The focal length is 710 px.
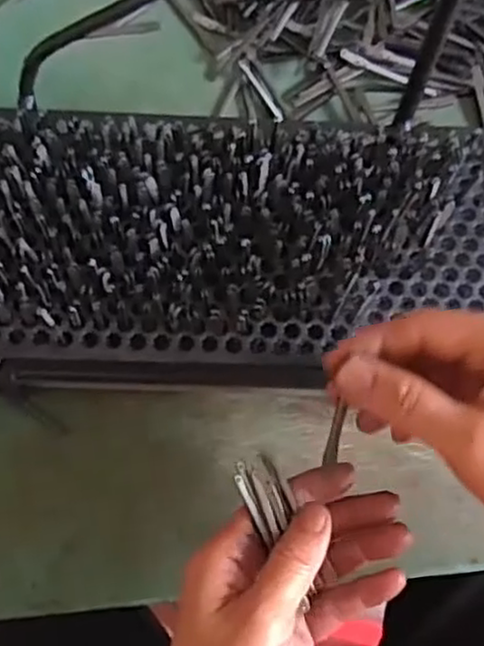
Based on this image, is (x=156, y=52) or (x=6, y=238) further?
(x=156, y=52)

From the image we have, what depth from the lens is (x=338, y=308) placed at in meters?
0.36

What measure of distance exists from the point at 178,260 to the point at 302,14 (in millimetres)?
226

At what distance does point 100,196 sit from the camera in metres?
0.36

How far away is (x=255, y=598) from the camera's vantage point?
28.1cm

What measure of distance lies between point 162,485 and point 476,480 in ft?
0.64

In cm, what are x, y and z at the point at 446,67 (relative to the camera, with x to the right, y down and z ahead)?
(13.5, -16.7, 49.1)

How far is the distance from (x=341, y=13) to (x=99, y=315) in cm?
28.2

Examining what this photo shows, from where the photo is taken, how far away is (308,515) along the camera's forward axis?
1.012ft

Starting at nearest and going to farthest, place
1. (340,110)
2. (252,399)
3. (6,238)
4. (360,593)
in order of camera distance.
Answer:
(360,593) → (6,238) → (252,399) → (340,110)

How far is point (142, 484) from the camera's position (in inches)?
15.67

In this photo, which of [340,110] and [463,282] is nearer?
[463,282]

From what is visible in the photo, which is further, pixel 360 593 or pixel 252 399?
pixel 252 399

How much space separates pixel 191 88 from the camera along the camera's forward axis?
1.577 feet

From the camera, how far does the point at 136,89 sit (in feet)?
1.56

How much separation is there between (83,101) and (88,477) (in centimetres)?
23.7

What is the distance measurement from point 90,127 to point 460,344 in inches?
8.63

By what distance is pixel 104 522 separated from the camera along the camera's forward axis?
15.28 inches

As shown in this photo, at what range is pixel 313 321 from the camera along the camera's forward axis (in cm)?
35.8

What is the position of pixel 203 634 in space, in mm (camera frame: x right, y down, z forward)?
(-15, 124, 274)

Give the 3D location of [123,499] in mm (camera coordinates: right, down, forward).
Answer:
(-67, 101, 395)

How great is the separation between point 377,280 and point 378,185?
47 millimetres

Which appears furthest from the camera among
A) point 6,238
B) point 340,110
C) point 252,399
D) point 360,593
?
point 340,110
